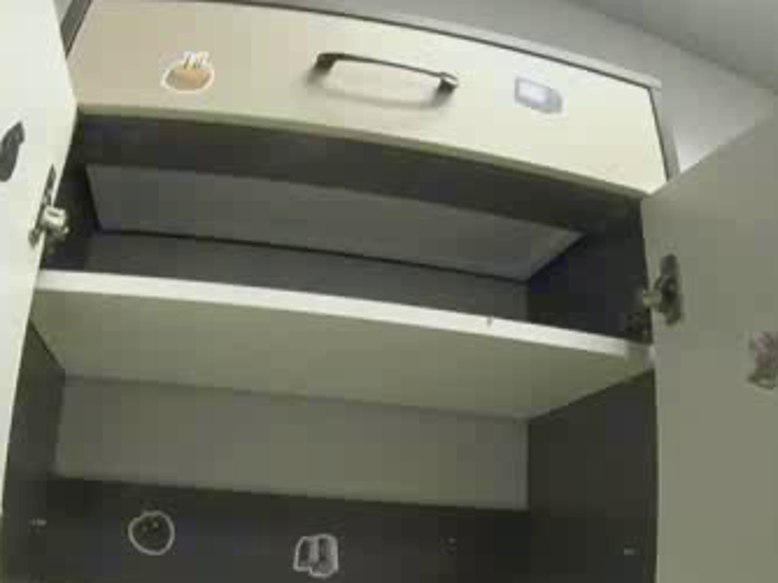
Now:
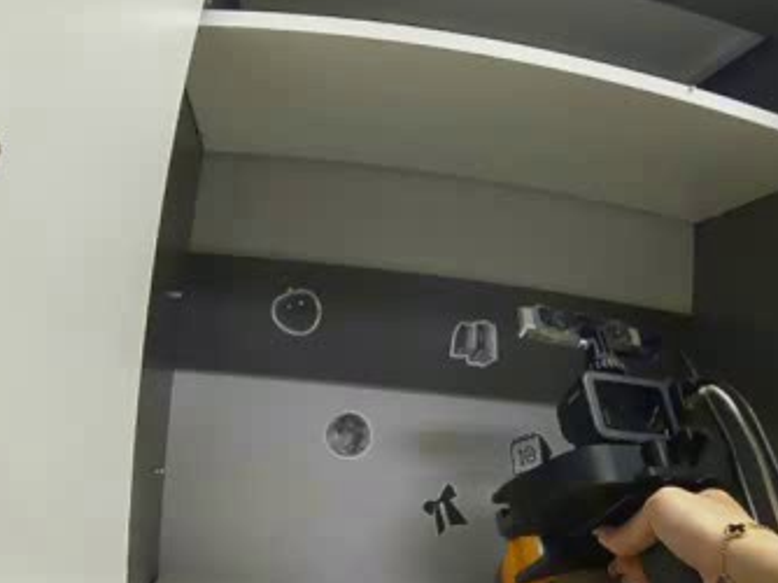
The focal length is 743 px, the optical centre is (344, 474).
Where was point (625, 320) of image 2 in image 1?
[455, 527]
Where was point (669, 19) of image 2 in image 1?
[489, 224]
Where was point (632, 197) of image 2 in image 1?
[462, 403]
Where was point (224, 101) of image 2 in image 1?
[72, 339]
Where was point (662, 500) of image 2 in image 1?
moved
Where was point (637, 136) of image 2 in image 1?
[447, 361]
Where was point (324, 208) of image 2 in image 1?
[172, 430]
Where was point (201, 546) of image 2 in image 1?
out of view
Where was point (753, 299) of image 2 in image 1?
[572, 496]
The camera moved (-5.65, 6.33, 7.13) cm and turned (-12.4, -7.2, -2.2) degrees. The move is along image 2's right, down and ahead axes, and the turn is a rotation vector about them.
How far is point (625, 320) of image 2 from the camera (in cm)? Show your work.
In image 1: (455, 527)
Lens distortion: too large to triangulate
Estimated depth ≈ 66.9 cm
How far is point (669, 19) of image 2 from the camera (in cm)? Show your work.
In image 1: (489, 224)
Lens distortion: too large to triangulate
Estimated depth ≈ 50.3 cm
